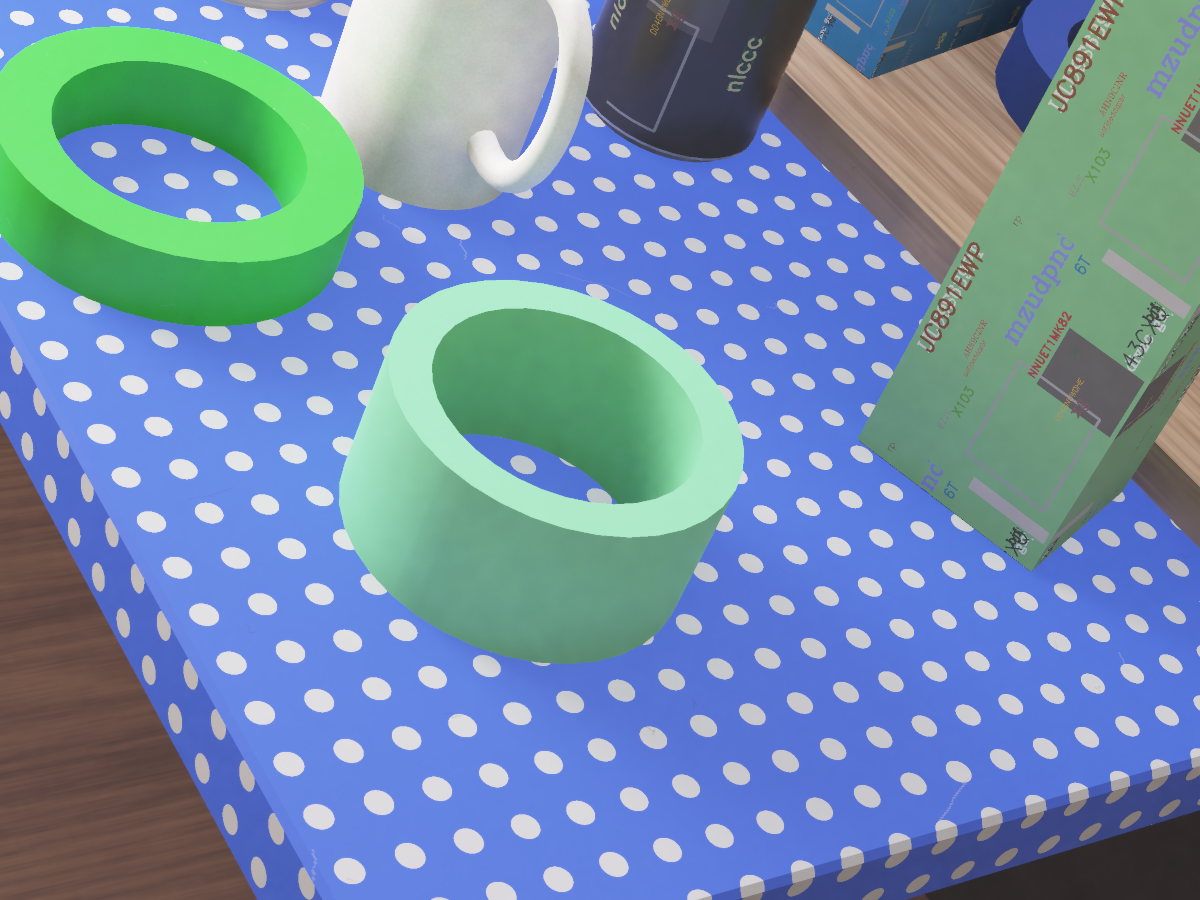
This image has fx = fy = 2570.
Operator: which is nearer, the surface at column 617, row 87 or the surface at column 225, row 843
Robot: the surface at column 617, row 87
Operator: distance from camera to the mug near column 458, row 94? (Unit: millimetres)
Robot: 783 millimeters
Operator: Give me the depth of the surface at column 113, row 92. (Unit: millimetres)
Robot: 778 millimeters
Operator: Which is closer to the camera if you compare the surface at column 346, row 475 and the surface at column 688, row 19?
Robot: the surface at column 346, row 475
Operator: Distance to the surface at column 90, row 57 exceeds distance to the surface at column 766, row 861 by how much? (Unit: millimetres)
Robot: 115 millimeters
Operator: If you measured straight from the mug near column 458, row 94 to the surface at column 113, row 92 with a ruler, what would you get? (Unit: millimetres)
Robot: 104 millimeters
